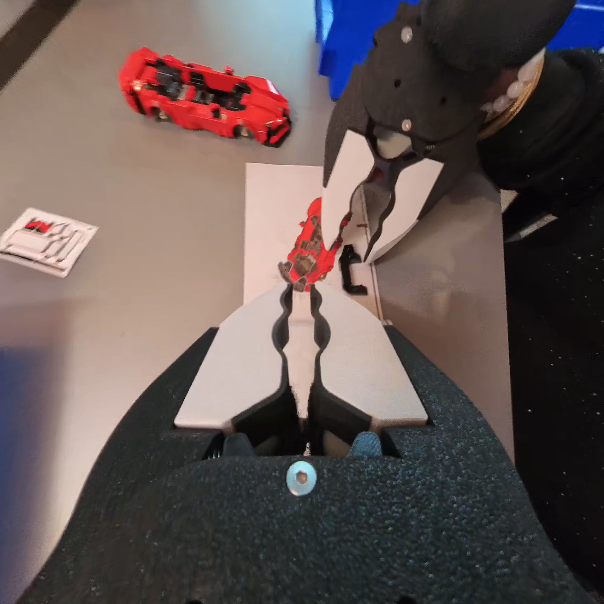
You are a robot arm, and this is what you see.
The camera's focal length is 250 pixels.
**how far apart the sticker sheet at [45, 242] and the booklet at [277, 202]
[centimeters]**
I'd say 21.2 centimeters.

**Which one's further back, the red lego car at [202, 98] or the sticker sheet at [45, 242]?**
The red lego car is the farther one.

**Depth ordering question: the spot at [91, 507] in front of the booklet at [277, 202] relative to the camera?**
Yes.

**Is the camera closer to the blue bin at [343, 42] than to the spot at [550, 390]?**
No.

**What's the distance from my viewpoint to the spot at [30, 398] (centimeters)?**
Approximately 19.0 centimeters.

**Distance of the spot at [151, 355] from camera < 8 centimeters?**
No.

